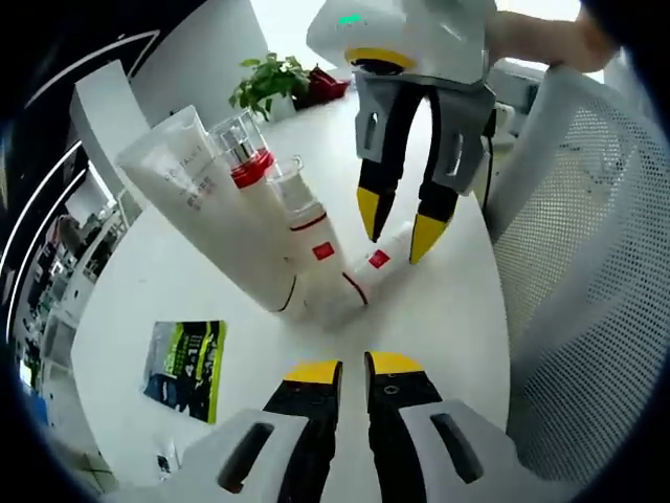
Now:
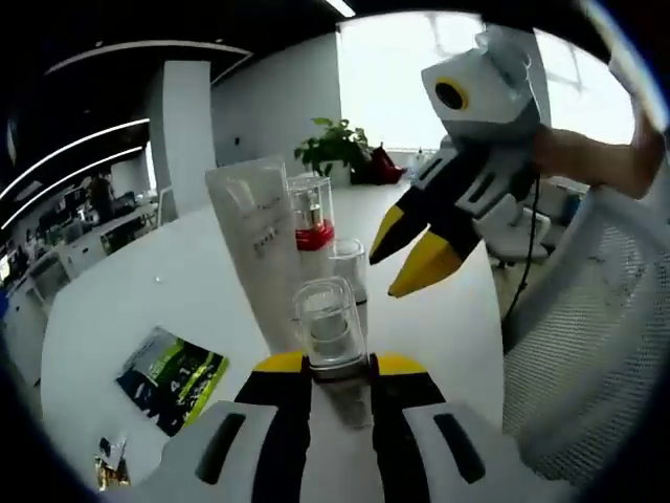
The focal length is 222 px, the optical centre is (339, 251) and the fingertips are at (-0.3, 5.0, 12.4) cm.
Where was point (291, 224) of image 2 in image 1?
[222, 166]
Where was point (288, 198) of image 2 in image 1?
[210, 142]
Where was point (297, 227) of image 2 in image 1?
[231, 167]
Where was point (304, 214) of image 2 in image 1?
[233, 151]
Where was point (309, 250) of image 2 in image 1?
[250, 185]
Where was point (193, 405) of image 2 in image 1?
[210, 380]
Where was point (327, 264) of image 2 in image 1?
[272, 192]
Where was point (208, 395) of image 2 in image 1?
[219, 365]
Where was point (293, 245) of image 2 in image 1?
[232, 187]
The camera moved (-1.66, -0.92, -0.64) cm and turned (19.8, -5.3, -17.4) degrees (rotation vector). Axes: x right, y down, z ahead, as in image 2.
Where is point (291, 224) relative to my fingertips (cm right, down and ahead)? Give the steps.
Match in image 1: (222, 166)
Lens distortion: too large to triangulate
Depth ≈ 14.2 cm
Right of the camera = (x − centre x) × depth ÷ focal length = (291 − 339) × 14.2 ÷ 222 = -3.1 cm
Down from the camera = (y − centre y) × depth ÷ focal length = (224 − 251) × 14.2 ÷ 222 = -1.7 cm
From the fingertips = (right, down, depth) − fingertips = (-3.1, -1.7, 14.2) − (-0.3, 5.0, 12.4) = (-2.8, -6.7, 1.8) cm
Between the fingers? no
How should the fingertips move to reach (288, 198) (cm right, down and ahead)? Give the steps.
Match in image 1: (210, 142)
Lens distortion: too large to triangulate
Depth ≈ 13.8 cm
Right of the camera ≈ -3.3 cm
Down from the camera ≈ -3.4 cm
From the fingertips = (right, down, depth) − fingertips = (-3.3, -3.4, 13.8) − (-0.3, 5.0, 12.4) = (-3.0, -8.4, 1.4) cm
Between the fingers? no
